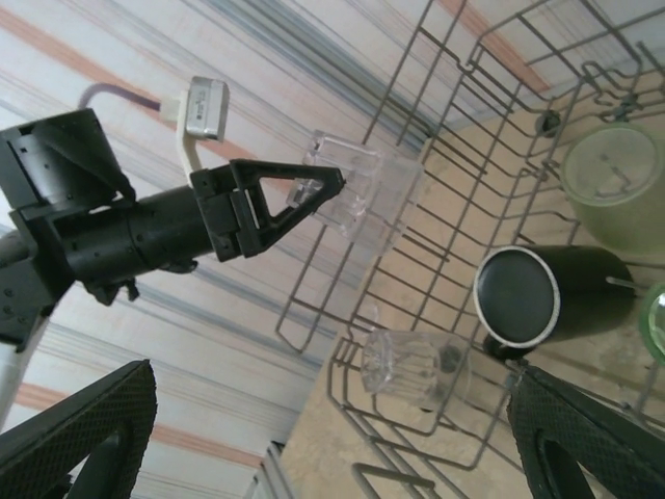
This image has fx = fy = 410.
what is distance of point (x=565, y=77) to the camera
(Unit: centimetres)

58.8

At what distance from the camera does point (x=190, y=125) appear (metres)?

0.286

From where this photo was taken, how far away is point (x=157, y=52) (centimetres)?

71.3

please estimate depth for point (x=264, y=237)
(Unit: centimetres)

28.3

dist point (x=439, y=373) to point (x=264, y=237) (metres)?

0.253

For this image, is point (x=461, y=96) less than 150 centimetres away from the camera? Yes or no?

yes

